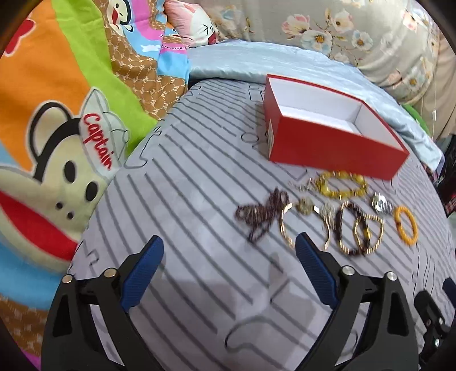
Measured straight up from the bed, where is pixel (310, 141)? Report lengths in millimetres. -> 47 millimeters
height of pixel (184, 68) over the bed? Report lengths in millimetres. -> 36 millimeters
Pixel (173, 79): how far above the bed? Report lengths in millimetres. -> 16 millimeters
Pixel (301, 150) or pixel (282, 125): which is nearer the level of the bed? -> pixel (301, 150)
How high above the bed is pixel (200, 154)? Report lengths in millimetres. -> 0 millimeters
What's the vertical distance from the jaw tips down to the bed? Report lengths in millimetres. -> 29 millimeters
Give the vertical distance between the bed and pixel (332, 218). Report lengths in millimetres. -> 0 millimeters
